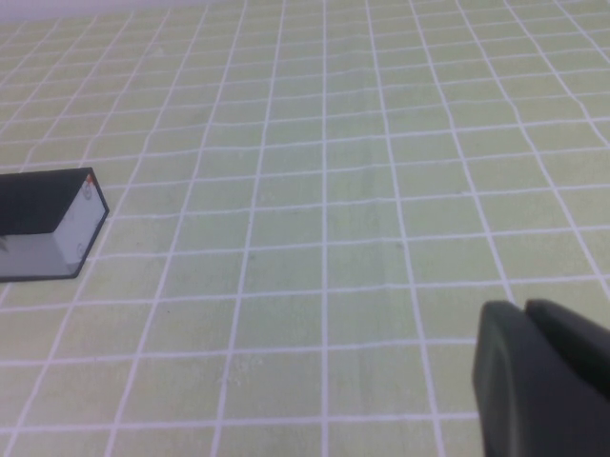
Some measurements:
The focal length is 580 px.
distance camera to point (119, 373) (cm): 31.2
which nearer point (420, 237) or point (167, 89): point (420, 237)
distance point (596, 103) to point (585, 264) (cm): 19.6
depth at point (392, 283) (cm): 34.2
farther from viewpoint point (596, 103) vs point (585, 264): point (596, 103)
